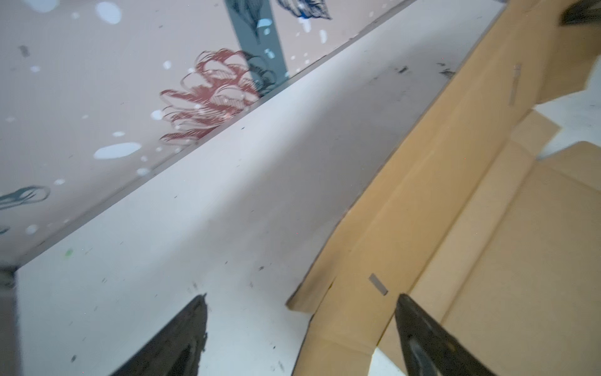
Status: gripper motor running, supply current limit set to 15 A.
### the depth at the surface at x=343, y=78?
About 18 inches.

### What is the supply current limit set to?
15 A

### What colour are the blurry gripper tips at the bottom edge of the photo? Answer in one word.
Black

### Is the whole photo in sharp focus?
No, parts of it are blurry, especially the dark tips at the bottom and the upper right area.

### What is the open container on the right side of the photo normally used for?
Storing or shipping things

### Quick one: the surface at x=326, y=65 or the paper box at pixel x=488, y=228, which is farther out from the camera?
The surface at x=326, y=65.

